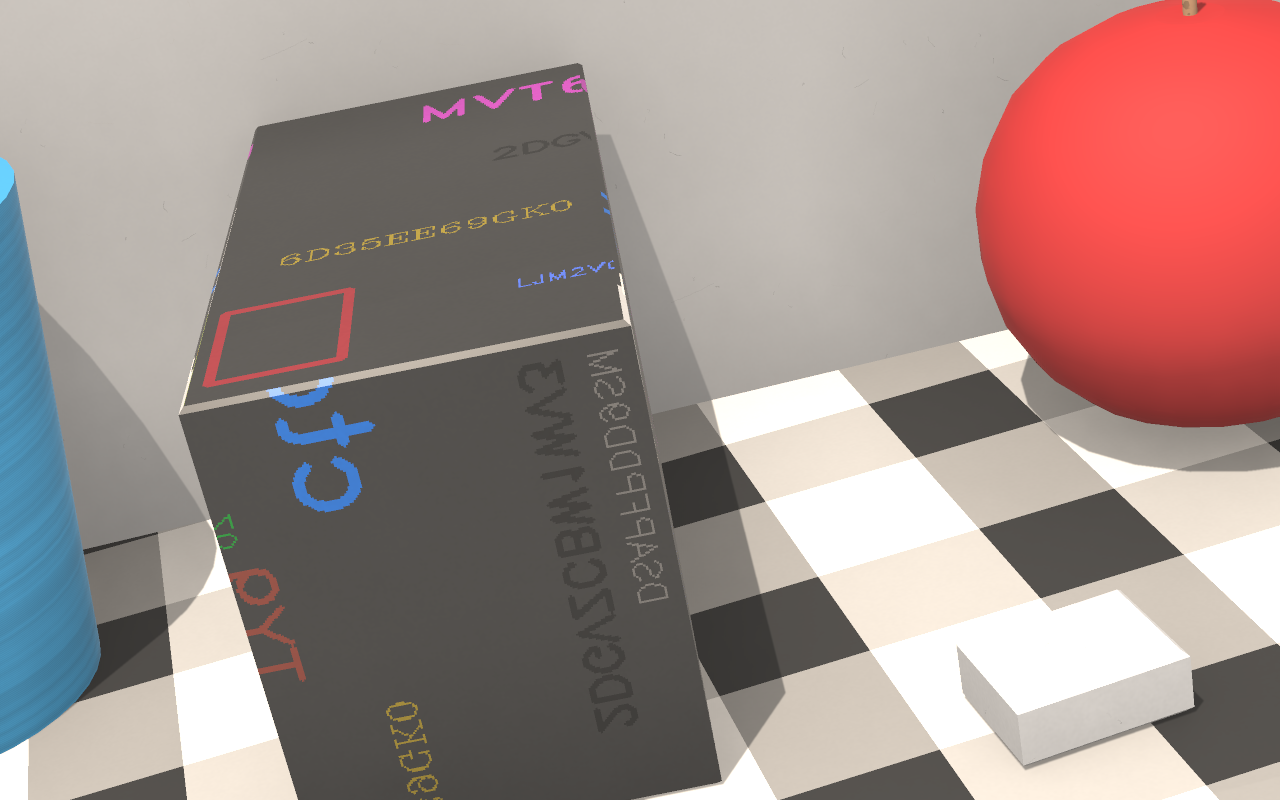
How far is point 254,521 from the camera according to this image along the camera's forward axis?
0.972 feet

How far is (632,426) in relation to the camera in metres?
0.295

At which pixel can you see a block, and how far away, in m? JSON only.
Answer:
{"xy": [1075, 676], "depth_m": 0.312}

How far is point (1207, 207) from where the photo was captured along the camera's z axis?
0.347 metres

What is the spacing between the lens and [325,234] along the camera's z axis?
339 millimetres

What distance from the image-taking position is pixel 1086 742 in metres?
0.313

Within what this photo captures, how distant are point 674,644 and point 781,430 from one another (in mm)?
117

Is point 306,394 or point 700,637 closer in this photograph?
point 306,394

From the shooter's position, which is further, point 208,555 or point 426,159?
point 208,555

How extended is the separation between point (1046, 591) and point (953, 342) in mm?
100

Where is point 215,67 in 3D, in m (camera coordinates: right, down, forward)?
(-0.079, -0.062, 0.394)

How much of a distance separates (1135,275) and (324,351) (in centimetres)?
14.0

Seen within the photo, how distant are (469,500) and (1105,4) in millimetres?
190

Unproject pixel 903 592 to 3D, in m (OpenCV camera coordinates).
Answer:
(0.045, 0.033, 0.361)

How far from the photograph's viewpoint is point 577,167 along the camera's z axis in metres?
0.346

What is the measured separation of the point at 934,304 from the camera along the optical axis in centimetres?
43.9

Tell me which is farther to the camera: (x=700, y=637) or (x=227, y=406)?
(x=700, y=637)

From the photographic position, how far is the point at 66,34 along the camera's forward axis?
0.387 m
